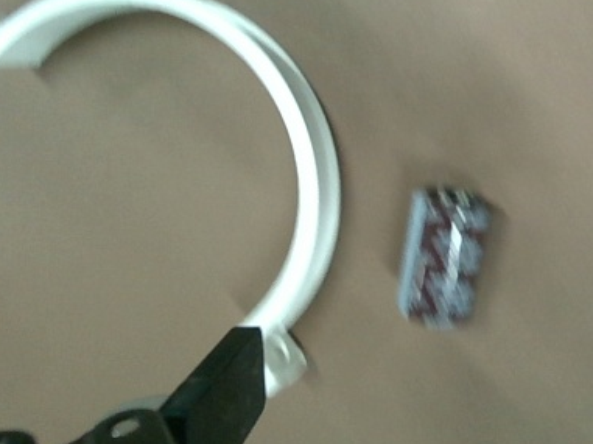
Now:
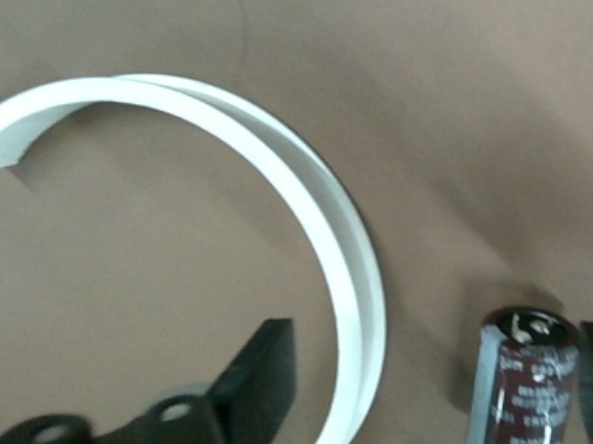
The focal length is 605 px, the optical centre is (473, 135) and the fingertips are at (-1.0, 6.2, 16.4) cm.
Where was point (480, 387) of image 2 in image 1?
[409, 239]
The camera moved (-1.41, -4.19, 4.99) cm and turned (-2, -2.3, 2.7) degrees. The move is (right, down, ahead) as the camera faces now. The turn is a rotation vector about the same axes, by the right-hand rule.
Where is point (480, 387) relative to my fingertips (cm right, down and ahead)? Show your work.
In image 1: (409, 239)
Lens distortion: small
With the camera's turn undone = (409, 239) rotated by (2, 2.3, -2.7) degrees = (438, 219)
Shift in y = 219 - 387 = -168 px
Pixels from centre = 219 - 135 = 84 px
Depth = (focal length * move down - pixels from centre * move ahead) / shift = (605 * (-4.19) - 84 * 4.99) / (-168) = (-2534.95 - 419.16) / (-168) = -2954.11 / (-168) = 17.6 cm
Right of the camera = (x - centre x) * depth / focal length = (480 - 473) * 17.6 / 605 = 0.2 cm
Down from the camera = (y - centre y) * depth / focal length = (387 - 135) * 17.6 / 605 = 7.3 cm
Offset = (right, down, depth) - fingertips = (0.2, 7.3, 17.6) - (-1.0, 6.2, 16.4) = (1.2, 1.1, 1.2) cm
Between the fingers? maybe
